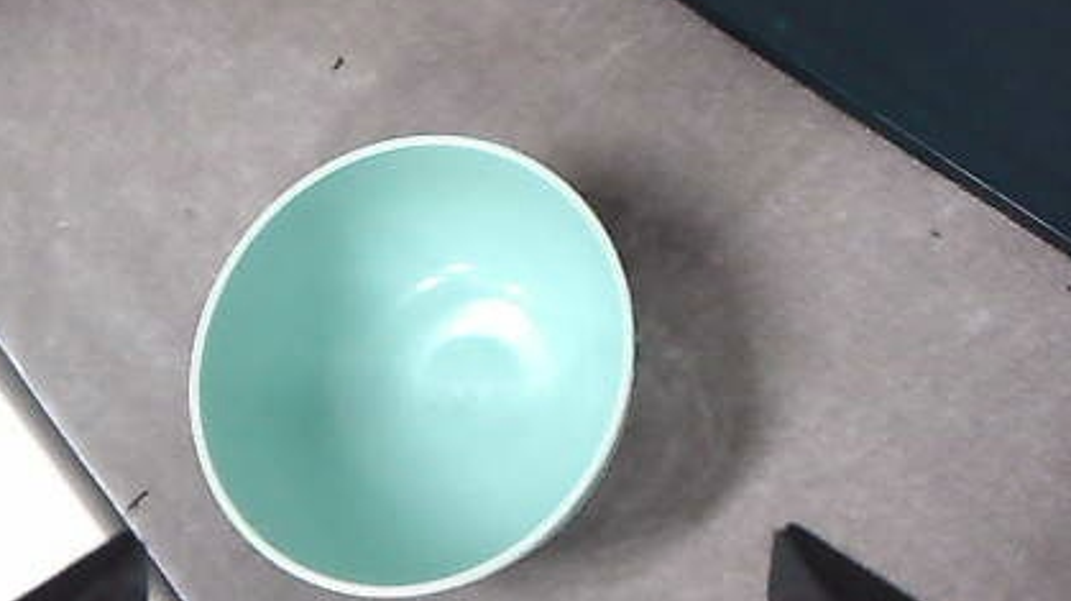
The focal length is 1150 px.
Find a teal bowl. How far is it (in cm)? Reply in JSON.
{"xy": [417, 343], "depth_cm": 35.3}
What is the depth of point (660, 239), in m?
0.34
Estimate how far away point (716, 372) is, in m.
0.32
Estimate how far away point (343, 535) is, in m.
0.31
